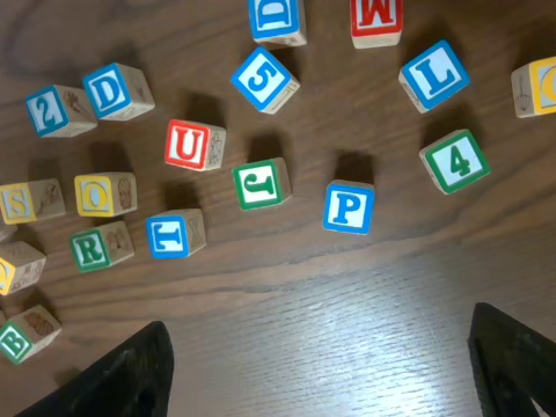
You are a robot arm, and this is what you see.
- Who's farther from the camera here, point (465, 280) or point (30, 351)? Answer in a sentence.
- Point (30, 351) lies farther out.
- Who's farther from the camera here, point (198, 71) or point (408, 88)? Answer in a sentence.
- Point (198, 71) lies farther out.
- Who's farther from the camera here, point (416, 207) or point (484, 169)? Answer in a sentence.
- Point (416, 207) lies farther out.
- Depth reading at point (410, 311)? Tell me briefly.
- Estimated at 271 mm.
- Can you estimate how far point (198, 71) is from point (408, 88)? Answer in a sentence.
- It's about 151 mm.
